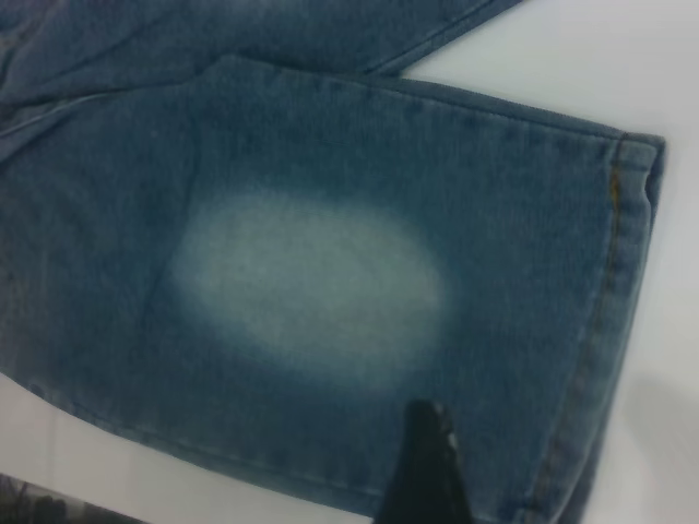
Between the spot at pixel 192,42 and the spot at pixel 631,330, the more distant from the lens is the spot at pixel 192,42.
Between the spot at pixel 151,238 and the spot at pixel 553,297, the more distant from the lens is the spot at pixel 151,238.
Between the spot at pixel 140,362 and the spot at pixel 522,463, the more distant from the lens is the spot at pixel 140,362.
